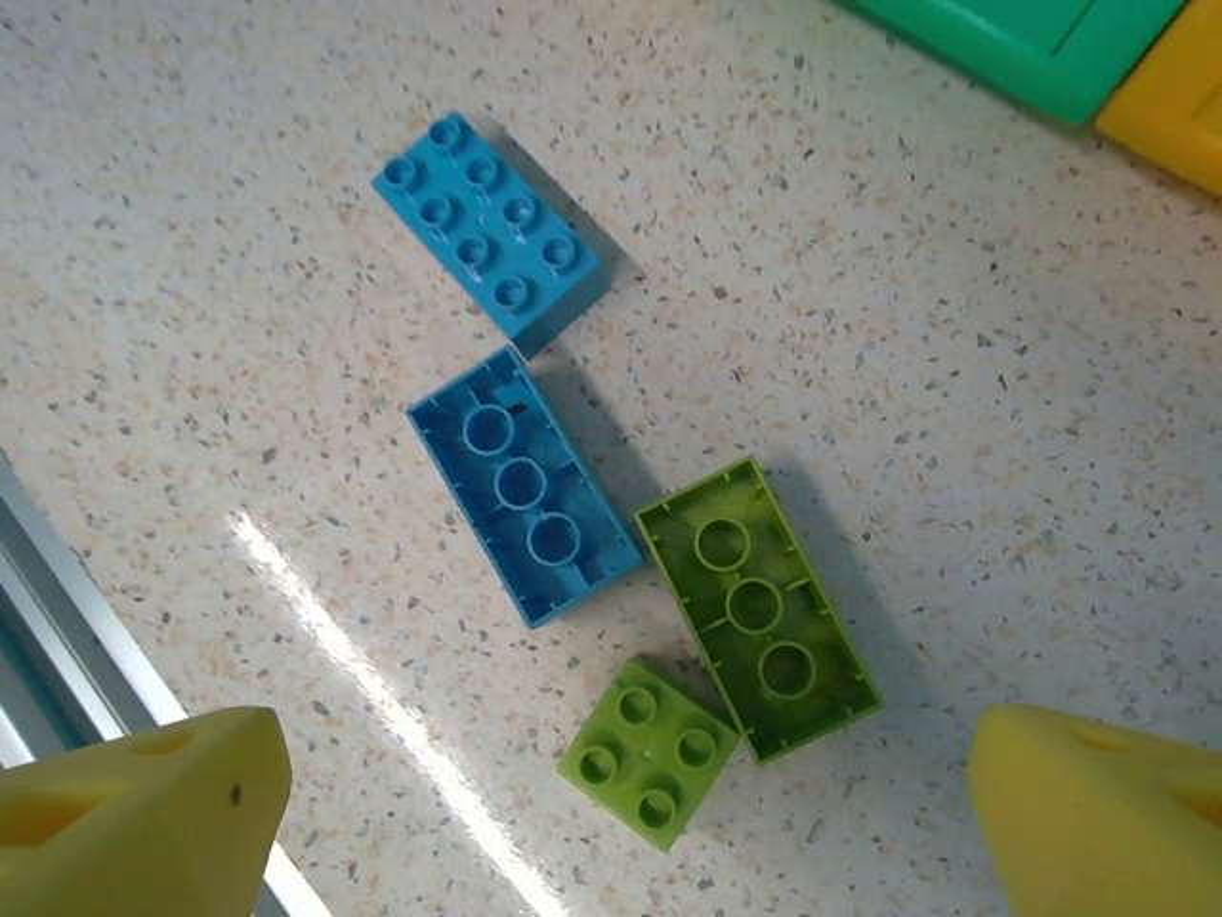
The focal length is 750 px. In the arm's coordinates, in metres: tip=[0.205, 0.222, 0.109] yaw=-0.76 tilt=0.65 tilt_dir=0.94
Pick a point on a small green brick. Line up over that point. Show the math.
Small green brick: at (648, 751)
Going straight down, the gripper lands at: (659, 680)
Gap right in the image ≈ -0.003 m
Gap up in the image ≈ -0.016 m
Image right, in the arm's axes = (cos(yaw), sin(yaw)) = (cos(-0.76), sin(-0.76)) = (0.725, -0.689)
Image up, in the arm's axes = (-sin(yaw), cos(yaw)) = (0.689, 0.725)
Move = gap right * image right + gap up * image up = -0.003 * (0.725, -0.689) + (-0.016) * (0.689, 0.725) = (-0.013, -0.010) m
New position = tip + move = (0.205, 0.222) + (-0.013, -0.010) = (0.192, 0.212) m
Distance to move = sqrt((-0.013)^2 + (-0.010)^2) = 0.016 m
Already lined up (within 0.02 m)? 0.016 < 0.02, so yes
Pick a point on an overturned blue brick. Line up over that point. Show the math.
Overturned blue brick: at (522, 486)
Going straight down, the gripper lands at: (659, 680)
Gap right in the image ≈ -0.033 m
Gap up in the image ≈ 0.048 m
Image right, in the arm's axes = (cos(yaw), sin(yaw)) = (cos(-0.76), sin(-0.76)) = (0.725, -0.689)
Image up, in the arm's axes = (-sin(yaw), cos(yaw)) = (0.689, 0.725)
Move = gap right * image right + gap up * image up = -0.033 * (0.725, -0.689) + 0.048 * (0.689, 0.725) = (0.009, 0.058) m
New position = tip + move = (0.205, 0.222) + (0.009, 0.058) = (0.214, 0.280) m
Distance to move = sqrt(0.009^2 + 0.058^2) = 0.059 m
Already lined up (within 0.02 m)? 0.059 >= 0.02, so no
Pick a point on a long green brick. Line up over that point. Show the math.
Long green brick: at (757, 608)
Going straight down, the gripper lands at: (659, 680)
Gap right in the image ≈ 0.024 m
Gap up in the image ≈ 0.016 m
Image right, in the arm's axes = (cos(yaw), sin(yaw)) = (cos(-0.76), sin(-0.76)) = (0.725, -0.689)
Image up, in the arm's axes = (-sin(yaw), cos(yaw)) = (0.689, 0.725)
Move = gap right * image right + gap up * image up = 0.024 * (0.725, -0.689) + 0.016 * (0.689, 0.725) = (0.028, -0.005) m
New position = tip + move = (0.205, 0.222) + (0.028, -0.005) = (0.233, 0.217) m
Distance to move = sqrt(0.028^2 + (-0.005)^2) = 0.028 m
Already lined up (within 0.02 m)? 0.028 >= 0.02, so no
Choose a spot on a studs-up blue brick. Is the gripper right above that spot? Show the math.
Studs-up blue brick: at (493, 230)
Going straight down, the gripper lands at: (659, 680)
Gap right in the image ≈ -0.041 m
Gap up in the image ≈ 0.116 m
Image right, in the arm's axes = (cos(yaw), sin(yaw)) = (cos(-0.76), sin(-0.76)) = (0.725, -0.689)
Image up, in the arm's axes = (-sin(yaw), cos(yaw)) = (0.689, 0.725)
Move = gap right * image right + gap up * image up = -0.041 * (0.725, -0.689) + 0.116 * (0.689, 0.725) = (0.050, 0.112) m
New position = tip + move = (0.205, 0.222) + (0.050, 0.112) = (0.255, 0.334) m
Distance to move = sqrt(0.050^2 + 0.112^2) = 0.123 m
Lined up (within 0.02 m)? 0.123 >= 0.02, so no
